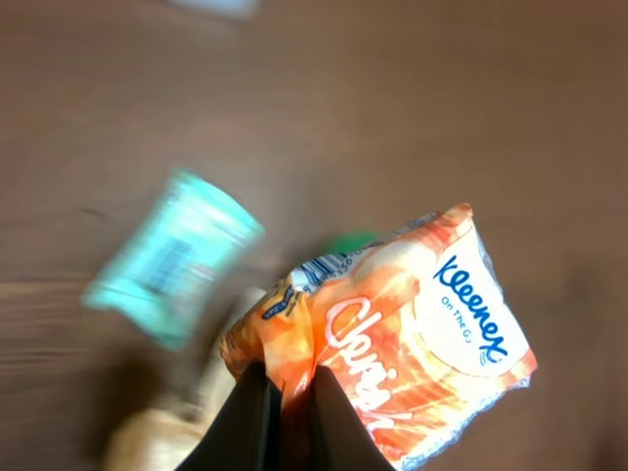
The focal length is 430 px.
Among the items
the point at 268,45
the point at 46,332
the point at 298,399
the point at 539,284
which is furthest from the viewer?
the point at 539,284

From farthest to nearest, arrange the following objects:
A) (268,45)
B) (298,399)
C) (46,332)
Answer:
(268,45) > (46,332) > (298,399)

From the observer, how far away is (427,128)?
0.448 metres

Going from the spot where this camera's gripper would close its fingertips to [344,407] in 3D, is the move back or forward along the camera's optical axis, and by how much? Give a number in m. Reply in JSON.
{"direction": "back", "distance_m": 0.022}

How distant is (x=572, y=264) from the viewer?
1.639 feet

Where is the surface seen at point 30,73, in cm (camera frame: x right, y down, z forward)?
(-21.9, -12.5, 31.3)

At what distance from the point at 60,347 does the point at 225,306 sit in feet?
0.408

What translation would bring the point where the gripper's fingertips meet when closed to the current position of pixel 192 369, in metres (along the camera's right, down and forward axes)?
(-0.089, 0.072, 0.235)

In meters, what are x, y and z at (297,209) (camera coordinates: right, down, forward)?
(-0.015, -0.023, 0.382)

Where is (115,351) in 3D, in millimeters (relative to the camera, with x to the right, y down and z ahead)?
(-150, 88, 311)

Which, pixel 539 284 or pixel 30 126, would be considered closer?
pixel 30 126

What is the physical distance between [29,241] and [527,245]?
1.568ft

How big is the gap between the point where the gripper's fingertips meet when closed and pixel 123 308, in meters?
0.249

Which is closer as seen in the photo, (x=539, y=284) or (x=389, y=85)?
(x=389, y=85)

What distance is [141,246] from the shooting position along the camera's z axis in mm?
304

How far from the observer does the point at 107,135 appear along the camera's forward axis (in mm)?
329

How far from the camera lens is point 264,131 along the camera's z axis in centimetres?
38.0

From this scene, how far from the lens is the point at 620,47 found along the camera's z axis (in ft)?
1.920

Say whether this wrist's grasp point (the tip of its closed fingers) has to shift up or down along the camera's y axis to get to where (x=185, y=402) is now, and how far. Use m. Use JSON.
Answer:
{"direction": "down", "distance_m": 0.096}

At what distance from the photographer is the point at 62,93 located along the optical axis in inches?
12.59

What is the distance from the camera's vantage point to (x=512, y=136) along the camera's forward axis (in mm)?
491

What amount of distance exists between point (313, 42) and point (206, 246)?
0.229 metres

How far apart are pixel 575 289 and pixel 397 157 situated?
26.3 cm

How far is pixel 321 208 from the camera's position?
0.390 metres

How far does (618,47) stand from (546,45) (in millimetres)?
130

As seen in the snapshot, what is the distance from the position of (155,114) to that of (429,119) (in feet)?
0.899

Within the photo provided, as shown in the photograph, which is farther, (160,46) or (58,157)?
(160,46)
